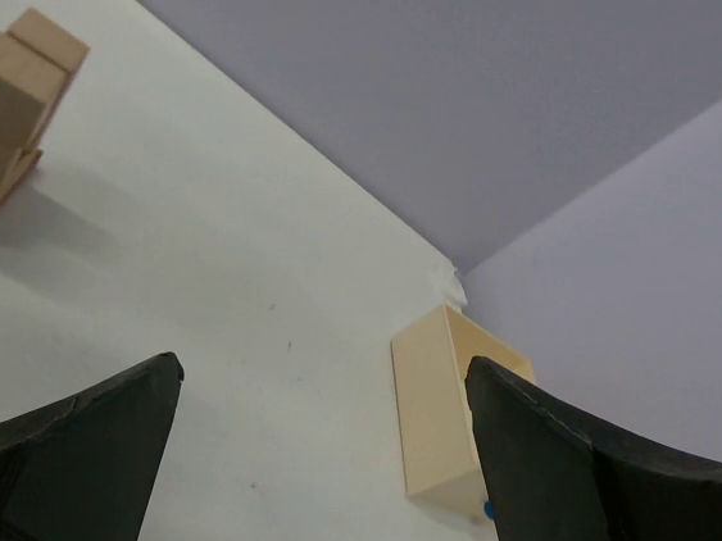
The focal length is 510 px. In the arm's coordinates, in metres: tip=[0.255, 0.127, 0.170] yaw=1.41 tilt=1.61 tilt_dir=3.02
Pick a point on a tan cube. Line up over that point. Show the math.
Tan cube: pixel (10, 89)
Going straight down, the gripper lands at: (108, 523)
Offset right in the picture ≈ -0.124 m
Offset up in the picture ≈ 0.125 m
Picture right, in the arm's axes = (cos(yaw), sin(yaw)) = (cos(1.41), sin(1.41)) = (0.160, 0.987)
Picture up, in the arm's axes = (-sin(yaw), cos(yaw)) = (-0.987, 0.160)
Move = offset right × picture right + offset up × picture up = -0.124 × (0.160, 0.987) + 0.125 × (-0.987, 0.160) = (-0.143, -0.102) m
Target = tip + move = (0.255, 0.127) + (-0.143, -0.102) = (0.112, 0.025) m
Distance to move = √((-0.143)² + (-0.102)²) = 0.176 m
Lined up to begin with (within 0.02 m)? 0.176 ≥ 0.02, so no
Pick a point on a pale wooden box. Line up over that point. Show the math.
Pale wooden box: pixel (435, 349)
Going straight down, the gripper lands at: (108, 523)
Offset right in the picture ≈ 0.222 m
Offset up in the picture ≈ 0.195 m
Picture right, in the arm's axes = (cos(yaw), sin(yaw)) = (cos(1.41), sin(1.41)) = (0.160, 0.987)
Picture up, in the arm's axes = (-sin(yaw), cos(yaw)) = (-0.987, 0.160)
Move = offset right × picture right + offset up × picture up = 0.222 × (0.160, 0.987) + 0.195 × (-0.987, 0.160) = (-0.157, 0.250) m
Target = tip + move = (0.255, 0.127) + (-0.157, 0.250) = (0.098, 0.377) m
Distance to move = √((-0.157)² + 0.250²) = 0.295 m
Lined up to begin with (within 0.02 m)? 0.295 ≥ 0.02, so no
